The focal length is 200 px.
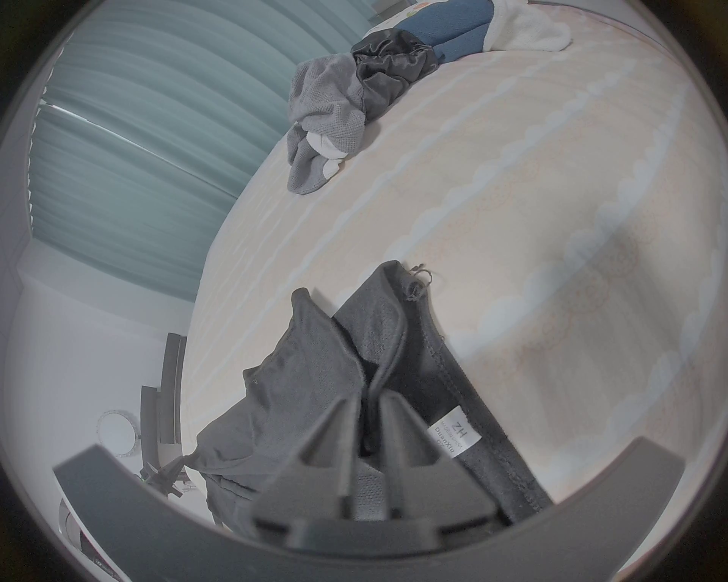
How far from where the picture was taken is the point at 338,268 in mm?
172

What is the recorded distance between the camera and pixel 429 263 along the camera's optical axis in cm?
12.0

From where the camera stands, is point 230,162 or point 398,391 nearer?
point 398,391

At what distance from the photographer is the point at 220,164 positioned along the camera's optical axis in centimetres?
106.3

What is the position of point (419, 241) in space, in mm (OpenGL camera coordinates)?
(38, 34, -130)

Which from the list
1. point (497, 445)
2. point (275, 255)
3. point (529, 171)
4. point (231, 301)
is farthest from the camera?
point (231, 301)

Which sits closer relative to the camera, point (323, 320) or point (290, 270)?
point (323, 320)

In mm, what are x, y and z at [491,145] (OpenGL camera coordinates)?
(97, 110, -110)

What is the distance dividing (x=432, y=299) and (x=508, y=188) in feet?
0.285

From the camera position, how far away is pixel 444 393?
89 mm

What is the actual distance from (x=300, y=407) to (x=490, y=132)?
269 millimetres

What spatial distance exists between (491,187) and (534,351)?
102mm

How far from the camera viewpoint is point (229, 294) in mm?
393

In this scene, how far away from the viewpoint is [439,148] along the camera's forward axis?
0.464 feet

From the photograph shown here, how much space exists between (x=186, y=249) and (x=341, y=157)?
2186 mm

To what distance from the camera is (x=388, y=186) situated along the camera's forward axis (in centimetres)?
16.5

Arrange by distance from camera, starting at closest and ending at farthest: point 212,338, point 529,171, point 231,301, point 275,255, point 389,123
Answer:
point 529,171 → point 389,123 → point 275,255 → point 231,301 → point 212,338

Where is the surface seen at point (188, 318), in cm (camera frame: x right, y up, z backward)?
(-222.8, -34.1, -196.5)

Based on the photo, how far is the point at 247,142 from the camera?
3.325 feet

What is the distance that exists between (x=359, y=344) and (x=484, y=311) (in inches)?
2.93

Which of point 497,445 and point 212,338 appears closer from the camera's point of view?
point 497,445

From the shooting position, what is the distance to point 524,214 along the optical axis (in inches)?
3.49

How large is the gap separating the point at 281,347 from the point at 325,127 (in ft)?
0.837
